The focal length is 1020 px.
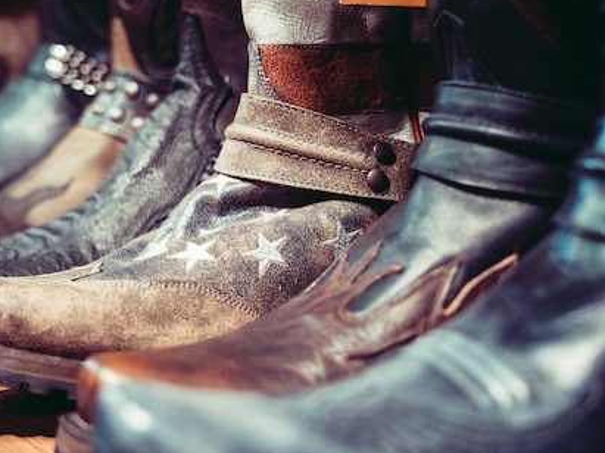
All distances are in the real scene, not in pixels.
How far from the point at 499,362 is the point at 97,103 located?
89 centimetres

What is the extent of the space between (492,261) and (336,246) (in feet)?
0.76

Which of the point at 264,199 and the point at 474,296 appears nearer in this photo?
the point at 474,296

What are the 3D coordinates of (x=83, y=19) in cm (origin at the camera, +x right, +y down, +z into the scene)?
(-30, -29, 141)

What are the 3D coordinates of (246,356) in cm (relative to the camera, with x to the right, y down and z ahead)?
(-3, 6, 50)

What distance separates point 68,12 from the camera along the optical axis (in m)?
1.42

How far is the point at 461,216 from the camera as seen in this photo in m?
0.54

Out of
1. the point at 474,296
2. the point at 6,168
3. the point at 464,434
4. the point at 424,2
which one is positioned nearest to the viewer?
the point at 464,434

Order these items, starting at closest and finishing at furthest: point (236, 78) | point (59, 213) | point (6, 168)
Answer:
point (236, 78) < point (59, 213) < point (6, 168)

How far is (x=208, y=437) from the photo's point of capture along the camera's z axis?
1.32ft

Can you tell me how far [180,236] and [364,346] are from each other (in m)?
0.30

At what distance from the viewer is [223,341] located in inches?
20.9

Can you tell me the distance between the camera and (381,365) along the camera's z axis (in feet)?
1.49

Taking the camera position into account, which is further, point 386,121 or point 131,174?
point 131,174

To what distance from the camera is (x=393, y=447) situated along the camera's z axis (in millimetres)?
405

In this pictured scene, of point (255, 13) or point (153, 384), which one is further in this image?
point (255, 13)

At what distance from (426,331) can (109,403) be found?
173 millimetres

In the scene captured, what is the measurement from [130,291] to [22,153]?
2.48 feet

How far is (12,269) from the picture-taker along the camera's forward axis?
903mm

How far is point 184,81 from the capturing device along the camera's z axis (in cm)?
98

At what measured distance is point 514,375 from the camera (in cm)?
43

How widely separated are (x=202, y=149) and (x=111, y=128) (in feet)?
0.94

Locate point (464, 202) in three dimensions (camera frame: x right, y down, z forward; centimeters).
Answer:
(9, -1, 55)
